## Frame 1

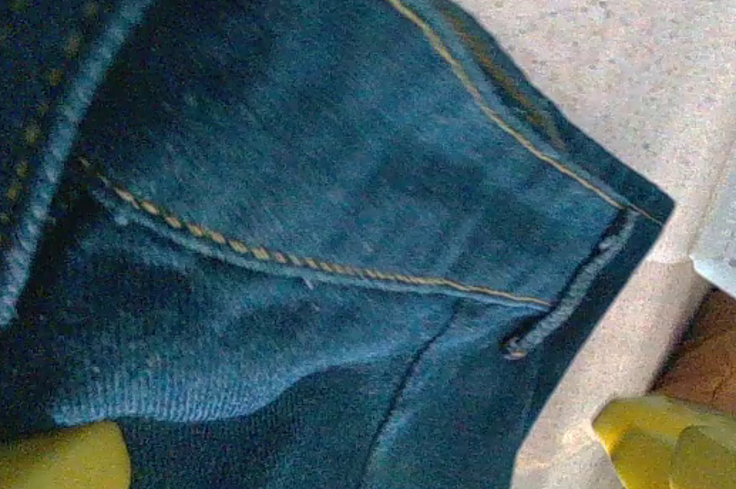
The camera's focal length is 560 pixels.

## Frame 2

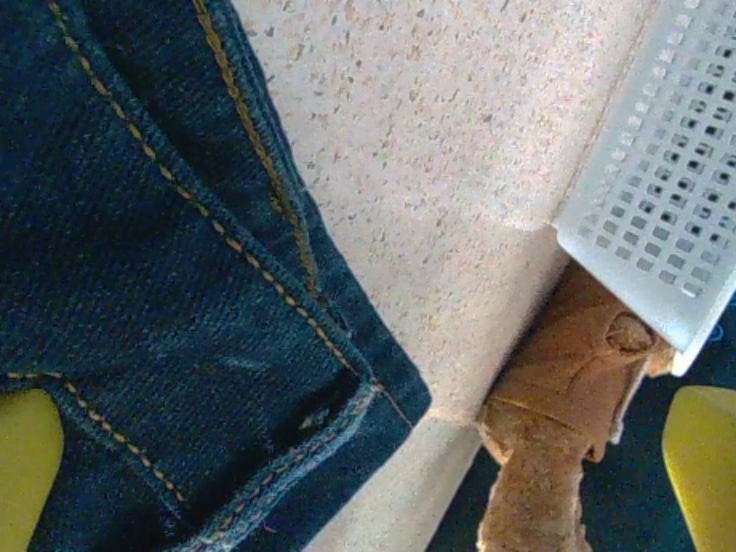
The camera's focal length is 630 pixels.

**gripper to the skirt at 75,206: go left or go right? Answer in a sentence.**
In the photo, the skirt at 75,206 is found to the left of the gripper.

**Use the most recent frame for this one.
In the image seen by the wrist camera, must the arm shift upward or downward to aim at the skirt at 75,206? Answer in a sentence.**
In my own camera frame, to point at the skirt at 75,206 I have to go up.

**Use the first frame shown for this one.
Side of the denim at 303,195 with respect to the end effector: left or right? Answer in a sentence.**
With the gripper as reference, the denim at 303,195 sits to the left.

